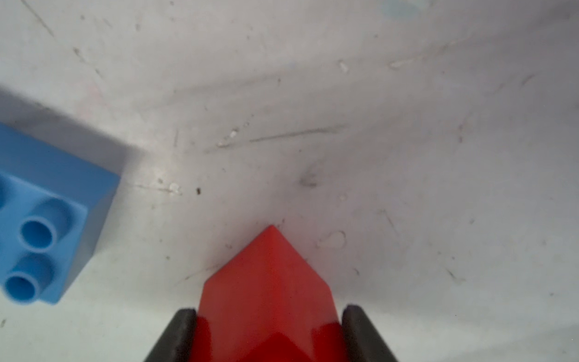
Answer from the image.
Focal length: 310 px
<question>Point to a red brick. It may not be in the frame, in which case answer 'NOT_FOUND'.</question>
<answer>(x=268, y=276)</answer>
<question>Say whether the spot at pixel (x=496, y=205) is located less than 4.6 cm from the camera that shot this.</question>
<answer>no</answer>
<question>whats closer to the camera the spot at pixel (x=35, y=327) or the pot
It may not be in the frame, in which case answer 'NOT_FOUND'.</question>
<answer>NOT_FOUND</answer>
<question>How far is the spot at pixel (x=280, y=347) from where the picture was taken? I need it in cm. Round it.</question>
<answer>7 cm</answer>
